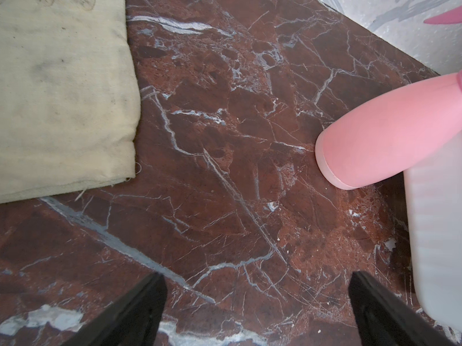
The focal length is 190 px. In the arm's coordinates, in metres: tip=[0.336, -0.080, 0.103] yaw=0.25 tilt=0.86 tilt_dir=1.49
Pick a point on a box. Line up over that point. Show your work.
Box: pixel (449, 239)
Spot straight below the gripper: (221, 263)
Offset right in the picture ≈ 0.180 m
Offset up in the picture ≈ 0.019 m
Picture right, in the arm's axes = (cos(yaw), sin(yaw)) = (cos(0.25), sin(0.25)) = (0.969, 0.247)
Picture up, in the arm's axes = (-sin(yaw), cos(yaw)) = (-0.247, 0.969)
Move = offset right × picture right + offset up × picture up = 0.180 × (0.969, 0.247) + 0.019 × (-0.247, 0.969) = (0.170, 0.063) m
Goal = tip + move = (0.336, -0.080) + (0.170, 0.063) = (0.506, -0.017) m
Distance to move = √(0.170² + 0.063²) = 0.181 m
Lined up before the move (within 0.02 m)? 0.181 ≥ 0.02, so no
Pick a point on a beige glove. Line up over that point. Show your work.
Beige glove: pixel (49, 99)
Spot straight below the gripper: (221, 263)
Offset right in the picture ≈ -0.150 m
Offset up in the picture ≈ 0.122 m
Picture right, in the arm's axes = (cos(yaw), sin(yaw)) = (cos(0.25), sin(0.25)) = (0.969, 0.247)
Picture up, in the arm's axes = (-sin(yaw), cos(yaw)) = (-0.247, 0.969)
Move = offset right × picture right + offset up × picture up = -0.150 × (0.969, 0.247) + 0.122 × (-0.247, 0.969) = (-0.175, 0.081) m
Goal = tip + move = (0.336, -0.080) + (-0.175, 0.081) = (0.161, 0.001) m
Distance to move = √((-0.175)² + 0.081²) = 0.193 m
Lined up before the move (within 0.02 m)? 0.193 ≥ 0.02, so no
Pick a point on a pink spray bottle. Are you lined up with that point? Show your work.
Pink spray bottle: pixel (394, 132)
Spot straight below the gripper: (221, 263)
Offset right in the picture ≈ 0.119 m
Offset up in the picture ≈ 0.098 m
Picture right, in the arm's axes = (cos(yaw), sin(yaw)) = (cos(0.25), sin(0.25)) = (0.969, 0.247)
Picture up, in the arm's axes = (-sin(yaw), cos(yaw)) = (-0.247, 0.969)
Move = offset right × picture right + offset up × picture up = 0.119 × (0.969, 0.247) + 0.098 × (-0.247, 0.969) = (0.091, 0.124) m
Goal = tip + move = (0.336, -0.080) + (0.091, 0.124) = (0.427, 0.044) m
Distance to move = √(0.091² + 0.124²) = 0.154 m
Lined up (within 0.02 m)? 0.154 ≥ 0.02, so no
